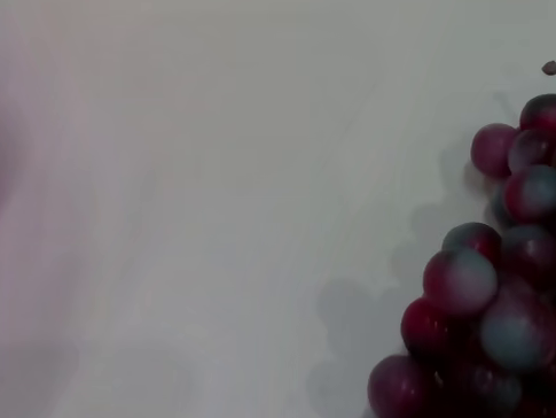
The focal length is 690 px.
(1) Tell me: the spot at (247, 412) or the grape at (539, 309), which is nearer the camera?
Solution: grape at (539, 309)
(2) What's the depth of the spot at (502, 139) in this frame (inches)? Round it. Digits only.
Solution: 8
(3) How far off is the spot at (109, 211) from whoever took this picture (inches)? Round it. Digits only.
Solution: 9
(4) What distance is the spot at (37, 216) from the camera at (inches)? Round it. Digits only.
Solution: 9
